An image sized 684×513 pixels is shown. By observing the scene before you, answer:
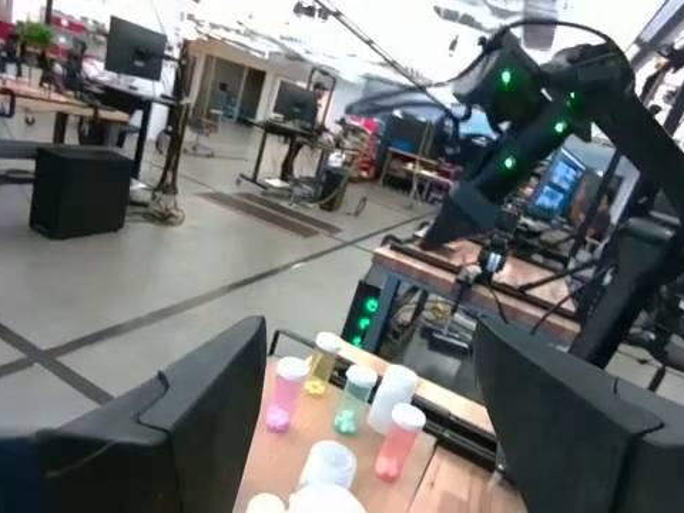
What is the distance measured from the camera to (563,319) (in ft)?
5.307

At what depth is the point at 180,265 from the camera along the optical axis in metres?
3.175

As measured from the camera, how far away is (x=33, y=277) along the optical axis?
2.452 meters

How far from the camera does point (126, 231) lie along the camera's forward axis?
3.486 m

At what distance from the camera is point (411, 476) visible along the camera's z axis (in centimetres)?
39.6

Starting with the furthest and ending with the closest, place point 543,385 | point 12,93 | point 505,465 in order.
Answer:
point 12,93, point 505,465, point 543,385

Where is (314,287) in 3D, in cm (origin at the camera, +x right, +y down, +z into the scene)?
(-21.5, 23.7, 356.7)

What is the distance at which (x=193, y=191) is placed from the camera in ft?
16.660

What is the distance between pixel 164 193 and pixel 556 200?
3.324m

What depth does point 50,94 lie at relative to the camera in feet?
9.948

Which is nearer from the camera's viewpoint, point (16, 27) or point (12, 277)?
point (12, 277)

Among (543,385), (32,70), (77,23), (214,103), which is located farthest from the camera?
(214,103)

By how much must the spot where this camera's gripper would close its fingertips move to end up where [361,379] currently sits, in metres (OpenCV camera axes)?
(0.008, 0.091, 0.305)

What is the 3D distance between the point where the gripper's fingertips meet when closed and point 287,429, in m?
0.332

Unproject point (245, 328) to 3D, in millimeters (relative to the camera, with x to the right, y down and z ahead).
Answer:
(-20, 15, 98)

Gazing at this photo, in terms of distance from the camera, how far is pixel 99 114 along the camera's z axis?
3220 mm

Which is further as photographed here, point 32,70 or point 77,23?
point 77,23

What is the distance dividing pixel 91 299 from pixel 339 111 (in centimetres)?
381.0

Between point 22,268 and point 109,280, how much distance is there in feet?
1.450

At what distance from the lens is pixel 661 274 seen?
0.560 metres

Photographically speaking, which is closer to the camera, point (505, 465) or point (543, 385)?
point (543, 385)

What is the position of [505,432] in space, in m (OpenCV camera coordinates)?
(0.032, 0.035, 0.091)

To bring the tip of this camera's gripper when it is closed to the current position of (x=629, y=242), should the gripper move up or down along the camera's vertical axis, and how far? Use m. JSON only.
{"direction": "up", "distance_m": 0.037}

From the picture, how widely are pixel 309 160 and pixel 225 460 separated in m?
5.736

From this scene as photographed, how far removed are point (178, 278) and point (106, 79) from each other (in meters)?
1.702

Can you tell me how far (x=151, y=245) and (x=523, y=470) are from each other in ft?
11.744

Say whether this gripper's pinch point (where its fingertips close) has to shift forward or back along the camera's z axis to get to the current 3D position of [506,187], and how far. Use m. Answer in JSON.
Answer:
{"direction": "forward", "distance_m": 0.402}
